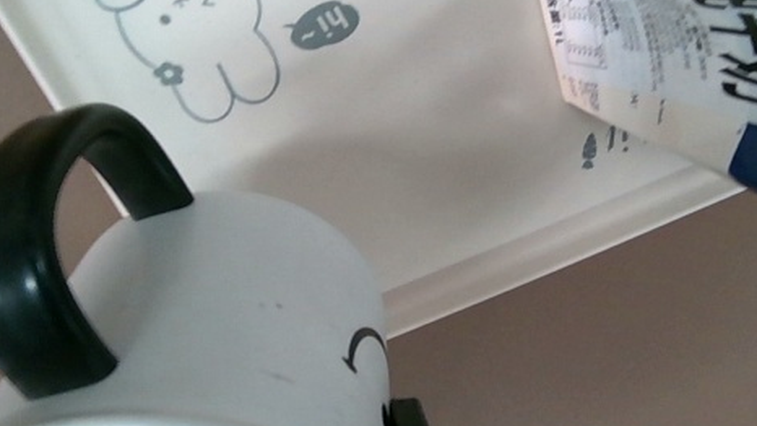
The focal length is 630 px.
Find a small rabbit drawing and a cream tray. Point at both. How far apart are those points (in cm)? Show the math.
Small rabbit drawing: at (192, 25), depth ≈ 24.1 cm
Cream tray: at (393, 43), depth ≈ 25.9 cm
Difference in the image plane ≈ 7.7 cm
Depth difference = 25.9 − 24.1 = 1.8 cm
Total distance = √(difference in the image plane² + depth difference²) = √(7.7² + 1.8²) = 7.9 cm
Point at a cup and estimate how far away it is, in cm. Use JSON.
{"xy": [198, 334], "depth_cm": 12.2}
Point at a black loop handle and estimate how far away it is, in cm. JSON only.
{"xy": [44, 234], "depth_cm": 9.6}
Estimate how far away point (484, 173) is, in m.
0.288
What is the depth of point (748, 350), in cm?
35.9
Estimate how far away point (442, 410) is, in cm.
33.2
